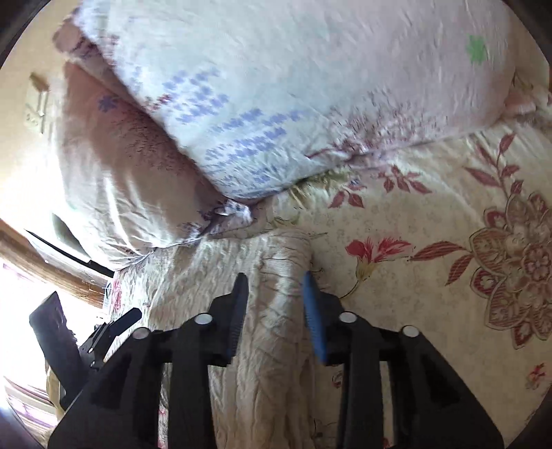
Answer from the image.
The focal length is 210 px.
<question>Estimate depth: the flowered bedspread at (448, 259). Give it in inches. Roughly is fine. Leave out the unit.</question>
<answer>4</answer>
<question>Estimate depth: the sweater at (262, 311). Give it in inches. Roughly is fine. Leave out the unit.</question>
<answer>6</answer>
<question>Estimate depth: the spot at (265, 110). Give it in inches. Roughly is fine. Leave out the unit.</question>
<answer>7</answer>
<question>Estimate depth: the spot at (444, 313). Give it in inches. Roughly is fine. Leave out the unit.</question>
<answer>4</answer>
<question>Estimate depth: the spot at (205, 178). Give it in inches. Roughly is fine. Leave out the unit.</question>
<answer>11</answer>
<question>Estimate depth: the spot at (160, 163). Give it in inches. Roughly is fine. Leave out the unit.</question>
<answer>10</answer>
